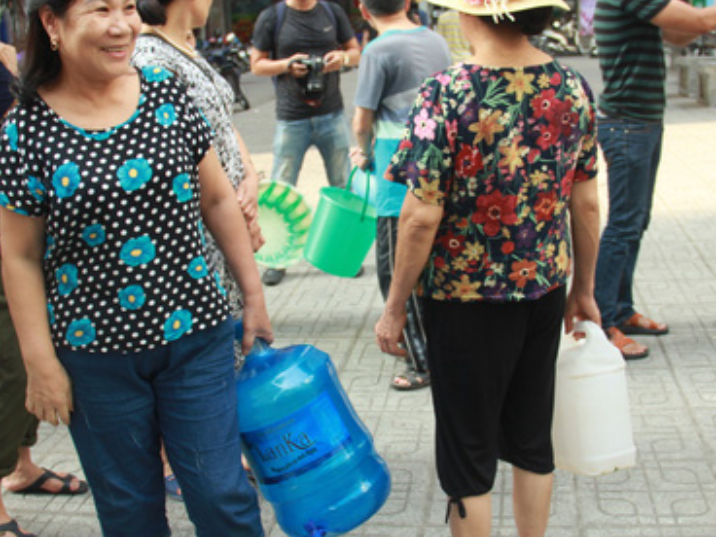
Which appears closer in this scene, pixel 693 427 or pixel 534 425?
pixel 534 425

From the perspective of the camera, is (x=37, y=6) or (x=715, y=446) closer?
(x=37, y=6)

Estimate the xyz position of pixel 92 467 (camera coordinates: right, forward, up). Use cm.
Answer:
(-68, 266, -51)

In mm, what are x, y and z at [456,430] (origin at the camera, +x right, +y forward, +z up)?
(264, 2776, -437)

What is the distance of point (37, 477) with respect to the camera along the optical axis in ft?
12.9

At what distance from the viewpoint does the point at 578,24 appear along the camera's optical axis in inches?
1309

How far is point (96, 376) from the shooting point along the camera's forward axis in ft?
8.38

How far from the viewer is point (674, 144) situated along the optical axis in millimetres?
11890

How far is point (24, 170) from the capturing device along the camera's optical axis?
7.93 ft

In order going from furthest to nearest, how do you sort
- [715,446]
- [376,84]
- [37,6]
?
[376,84] > [715,446] > [37,6]

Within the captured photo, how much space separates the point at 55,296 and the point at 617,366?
155 centimetres

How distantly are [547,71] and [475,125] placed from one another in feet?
0.83

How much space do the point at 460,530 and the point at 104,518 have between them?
95 cm

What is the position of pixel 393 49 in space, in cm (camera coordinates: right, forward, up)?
(17, 480, 102)

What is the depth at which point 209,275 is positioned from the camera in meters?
2.64

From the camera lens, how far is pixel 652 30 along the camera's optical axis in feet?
15.9

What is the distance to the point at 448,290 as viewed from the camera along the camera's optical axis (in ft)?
8.85

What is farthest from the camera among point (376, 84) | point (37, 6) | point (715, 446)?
point (376, 84)

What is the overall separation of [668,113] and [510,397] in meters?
13.1

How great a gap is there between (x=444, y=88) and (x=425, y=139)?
0.14 m

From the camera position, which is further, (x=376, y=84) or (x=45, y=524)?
(x=376, y=84)

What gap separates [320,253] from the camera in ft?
17.0

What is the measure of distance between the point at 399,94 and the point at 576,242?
82.8 inches
